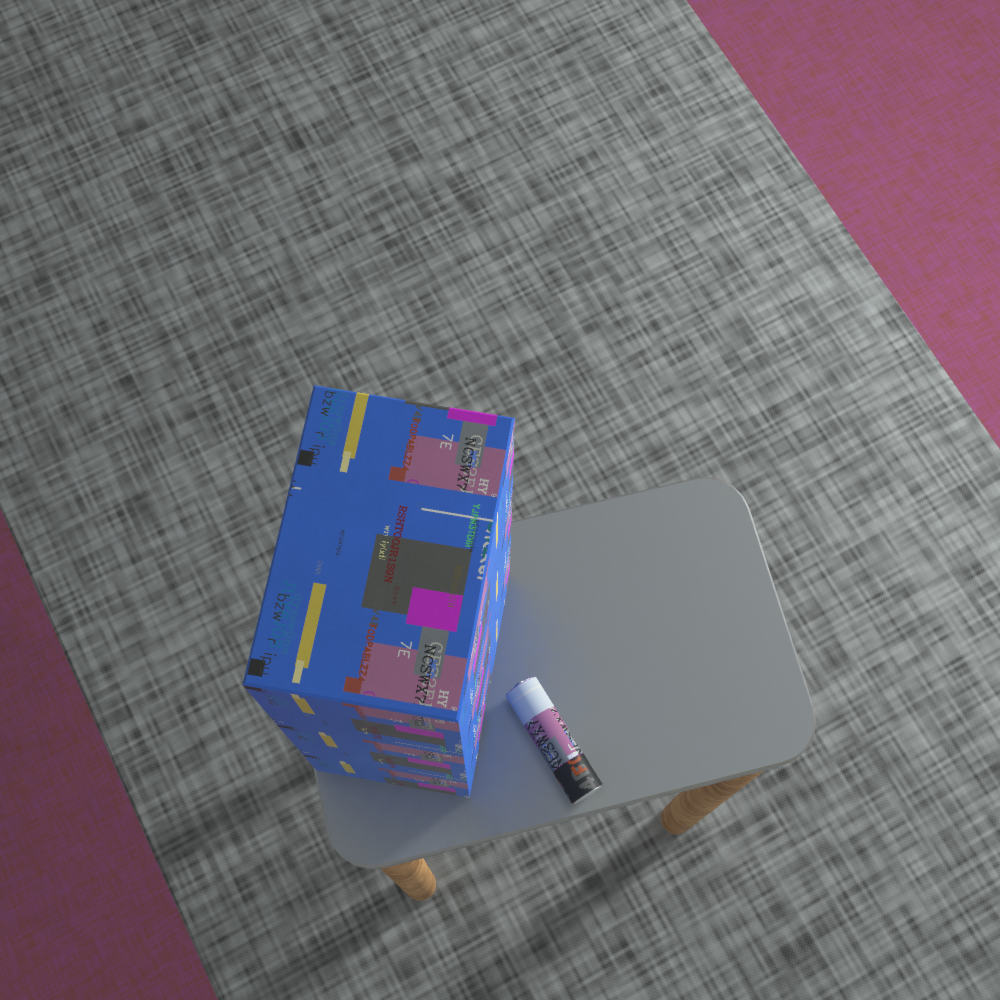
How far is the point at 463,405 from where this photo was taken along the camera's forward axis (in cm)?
93.9

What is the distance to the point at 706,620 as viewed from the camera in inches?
22.48

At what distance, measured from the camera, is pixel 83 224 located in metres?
0.98

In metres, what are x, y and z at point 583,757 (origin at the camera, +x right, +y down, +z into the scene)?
(0.032, 0.100, 0.541)

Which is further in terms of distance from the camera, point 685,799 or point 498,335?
point 498,335

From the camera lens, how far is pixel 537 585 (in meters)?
0.58

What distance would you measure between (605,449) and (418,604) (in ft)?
1.79

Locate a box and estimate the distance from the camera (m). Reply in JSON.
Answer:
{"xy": [388, 589], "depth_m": 0.397}

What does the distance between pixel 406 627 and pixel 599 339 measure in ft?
1.93

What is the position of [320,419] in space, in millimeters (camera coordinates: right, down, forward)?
(-53, -24, 414)

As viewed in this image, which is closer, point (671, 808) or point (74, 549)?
point (671, 808)

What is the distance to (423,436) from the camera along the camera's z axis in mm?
412

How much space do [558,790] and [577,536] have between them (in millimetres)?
105

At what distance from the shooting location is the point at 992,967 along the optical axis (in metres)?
0.82

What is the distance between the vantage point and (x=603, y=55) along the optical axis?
1030mm

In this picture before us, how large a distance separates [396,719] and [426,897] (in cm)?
45.6

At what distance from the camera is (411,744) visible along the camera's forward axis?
0.44 m

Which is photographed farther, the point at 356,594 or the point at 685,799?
the point at 685,799
